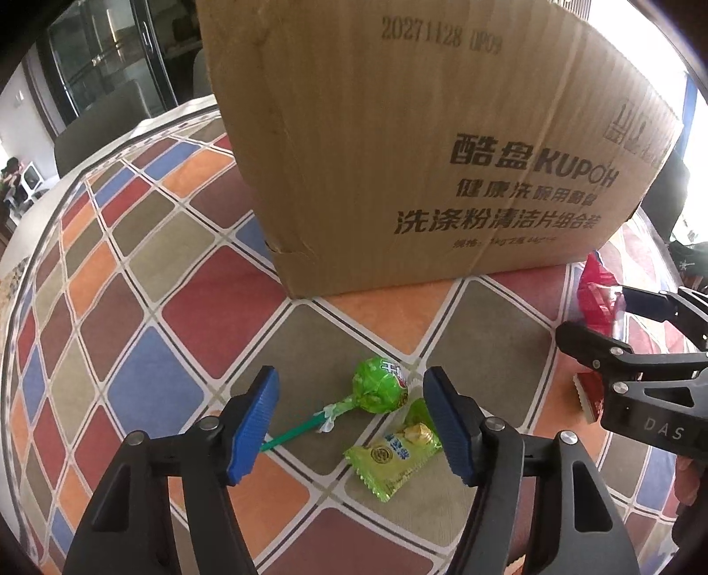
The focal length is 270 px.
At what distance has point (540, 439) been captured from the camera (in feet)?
0.212

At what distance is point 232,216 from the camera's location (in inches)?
7.13

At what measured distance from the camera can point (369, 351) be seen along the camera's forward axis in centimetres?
13.4

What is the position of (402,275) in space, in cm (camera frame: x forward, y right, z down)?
(13.5, 2.6, -1.3)

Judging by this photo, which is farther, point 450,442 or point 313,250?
point 313,250

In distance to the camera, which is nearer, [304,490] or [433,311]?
[304,490]

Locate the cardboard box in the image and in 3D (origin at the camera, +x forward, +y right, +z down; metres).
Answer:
(425, 146), at (0.068, 0.022, -0.045)

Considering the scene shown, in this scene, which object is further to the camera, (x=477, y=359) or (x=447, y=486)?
(x=477, y=359)

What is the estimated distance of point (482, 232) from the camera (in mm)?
110

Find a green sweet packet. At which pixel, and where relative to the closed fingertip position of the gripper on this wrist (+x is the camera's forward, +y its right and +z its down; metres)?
[392,458], offset (-0.031, 0.018, 0.031)

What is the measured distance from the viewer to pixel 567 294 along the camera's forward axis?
0.479ft

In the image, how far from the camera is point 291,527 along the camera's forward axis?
93mm

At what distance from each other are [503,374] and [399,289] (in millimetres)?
75

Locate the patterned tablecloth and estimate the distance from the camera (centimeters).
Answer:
(146, 301), 15.1 centimeters

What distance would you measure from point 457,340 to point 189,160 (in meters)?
0.306

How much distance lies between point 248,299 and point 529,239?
0.159 m

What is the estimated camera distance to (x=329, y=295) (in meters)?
0.148

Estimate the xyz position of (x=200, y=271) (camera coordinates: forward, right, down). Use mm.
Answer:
(160, -99, -19)

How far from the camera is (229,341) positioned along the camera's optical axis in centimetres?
13.8

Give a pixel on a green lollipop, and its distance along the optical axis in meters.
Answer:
(379, 392), 0.103 meters

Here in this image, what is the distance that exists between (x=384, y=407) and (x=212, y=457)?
6.9cm
